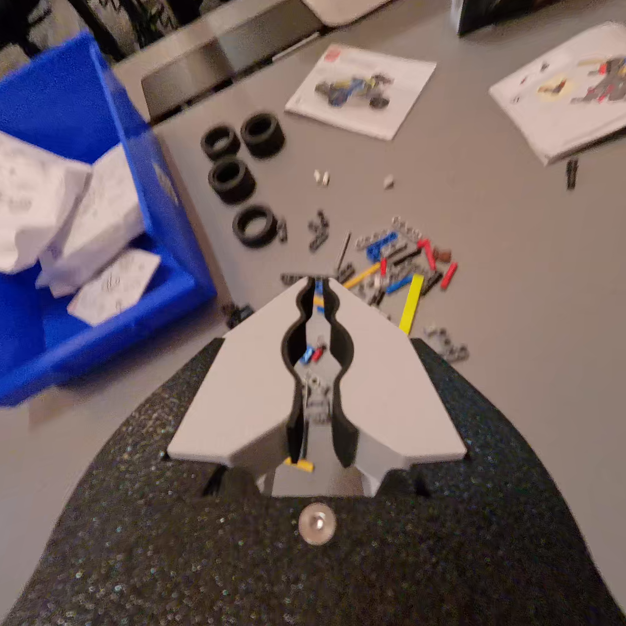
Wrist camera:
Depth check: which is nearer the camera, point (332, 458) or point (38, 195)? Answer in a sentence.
Point (332, 458) is closer to the camera.

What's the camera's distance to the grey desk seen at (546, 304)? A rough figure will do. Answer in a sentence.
It's about 219 mm away.

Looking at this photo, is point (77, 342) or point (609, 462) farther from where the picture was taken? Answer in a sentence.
My answer is point (77, 342).

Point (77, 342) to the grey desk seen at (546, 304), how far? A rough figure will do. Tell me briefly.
Best guess: 357 mm.

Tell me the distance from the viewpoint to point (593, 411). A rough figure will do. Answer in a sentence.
Point (593, 411) sits about 191 mm away.

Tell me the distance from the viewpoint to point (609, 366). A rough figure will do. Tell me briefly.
Around 197 mm.

